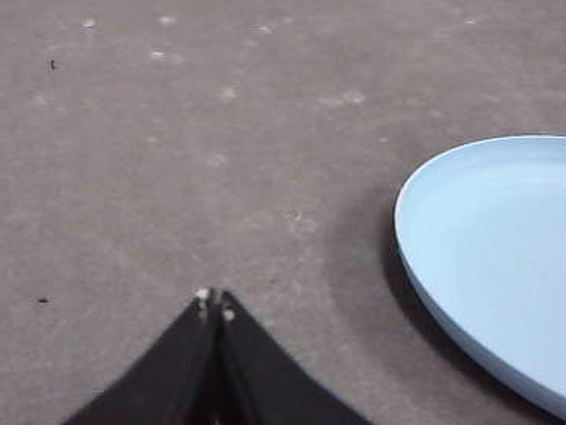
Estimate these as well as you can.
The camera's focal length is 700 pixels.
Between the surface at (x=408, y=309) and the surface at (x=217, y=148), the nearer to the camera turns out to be the surface at (x=408, y=309).
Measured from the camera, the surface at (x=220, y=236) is 345mm away.
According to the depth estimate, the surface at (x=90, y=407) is 88mm from the camera.
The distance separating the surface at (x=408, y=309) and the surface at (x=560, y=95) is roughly 272mm.
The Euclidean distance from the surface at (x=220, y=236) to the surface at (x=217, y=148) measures 87mm.
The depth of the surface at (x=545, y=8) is 665mm.
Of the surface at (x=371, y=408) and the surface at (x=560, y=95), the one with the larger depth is the surface at (x=560, y=95).
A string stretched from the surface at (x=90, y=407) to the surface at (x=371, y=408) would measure 197mm.
